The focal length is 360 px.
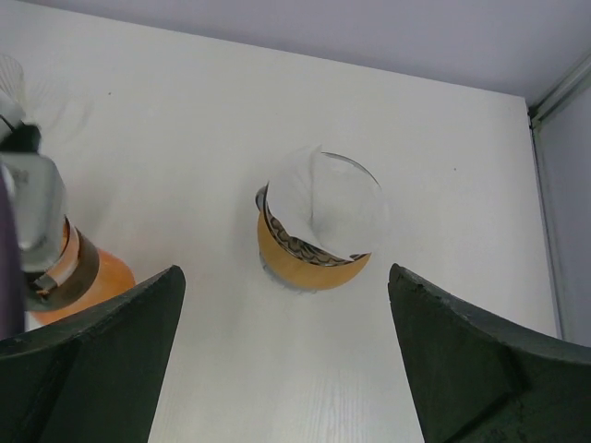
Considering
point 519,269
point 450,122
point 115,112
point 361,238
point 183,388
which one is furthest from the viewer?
point 450,122

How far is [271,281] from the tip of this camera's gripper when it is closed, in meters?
0.306

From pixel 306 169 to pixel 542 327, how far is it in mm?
378

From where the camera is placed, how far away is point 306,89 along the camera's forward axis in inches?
22.82

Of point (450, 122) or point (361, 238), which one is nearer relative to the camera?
point (361, 238)

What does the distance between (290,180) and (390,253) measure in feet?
0.705

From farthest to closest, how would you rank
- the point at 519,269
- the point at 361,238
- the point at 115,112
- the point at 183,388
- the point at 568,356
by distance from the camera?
the point at 115,112
the point at 519,269
the point at 183,388
the point at 361,238
the point at 568,356

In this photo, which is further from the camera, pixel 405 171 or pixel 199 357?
pixel 405 171

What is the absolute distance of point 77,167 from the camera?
0.487 metres

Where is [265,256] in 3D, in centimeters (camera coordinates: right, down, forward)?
(-2.9, 3.1, 35.8)

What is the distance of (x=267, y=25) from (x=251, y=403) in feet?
1.806

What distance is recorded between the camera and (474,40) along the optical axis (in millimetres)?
552

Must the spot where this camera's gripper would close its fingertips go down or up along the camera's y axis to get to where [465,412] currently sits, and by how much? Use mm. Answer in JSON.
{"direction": "down", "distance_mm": 24}

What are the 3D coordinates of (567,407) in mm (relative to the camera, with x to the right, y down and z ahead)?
(42, 28, 56)

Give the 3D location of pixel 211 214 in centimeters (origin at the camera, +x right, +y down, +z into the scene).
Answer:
(-11.0, -1.3, 47.8)

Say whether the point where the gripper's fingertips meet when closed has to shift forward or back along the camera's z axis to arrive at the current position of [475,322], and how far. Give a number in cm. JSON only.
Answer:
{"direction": "back", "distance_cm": 6.1}

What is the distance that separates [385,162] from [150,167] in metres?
0.335

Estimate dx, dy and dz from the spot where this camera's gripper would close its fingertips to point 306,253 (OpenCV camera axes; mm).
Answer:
(13, 4, 155)

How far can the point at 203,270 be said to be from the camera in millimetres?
447

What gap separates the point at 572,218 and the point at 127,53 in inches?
28.72

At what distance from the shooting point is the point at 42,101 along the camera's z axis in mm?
523

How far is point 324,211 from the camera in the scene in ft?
1.161

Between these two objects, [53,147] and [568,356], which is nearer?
[568,356]

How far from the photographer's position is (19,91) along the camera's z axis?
525 mm

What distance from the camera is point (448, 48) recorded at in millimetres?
571

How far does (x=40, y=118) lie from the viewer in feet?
1.676

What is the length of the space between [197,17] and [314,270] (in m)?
0.488
